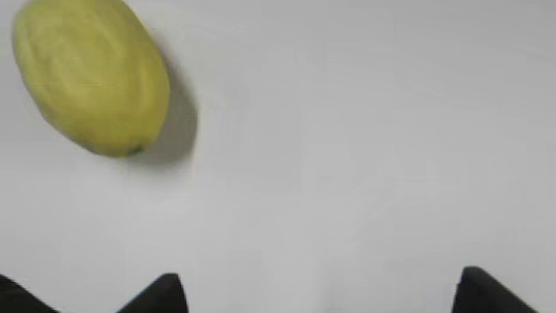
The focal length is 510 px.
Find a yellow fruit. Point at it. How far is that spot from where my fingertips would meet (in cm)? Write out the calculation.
Where the fingertips would meet: pixel (324, 312), depth ≈ 12.1 cm
Yellow fruit: pixel (89, 59), depth ≈ 23.0 cm
Ahead = object depth - fingertip depth = 23.0 - 12.1 = 10.9 cm
Right of the fingertips ≈ -10.6 cm
Down from the fingertips ≈ -9.1 cm
Total distance = √(ahead² + right² + down²) = √(10.9² + (-10.6)² + (-9.1)²) = 17.7 cm
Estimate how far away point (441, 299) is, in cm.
28.5
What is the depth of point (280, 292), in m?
0.283
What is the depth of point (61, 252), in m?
0.281
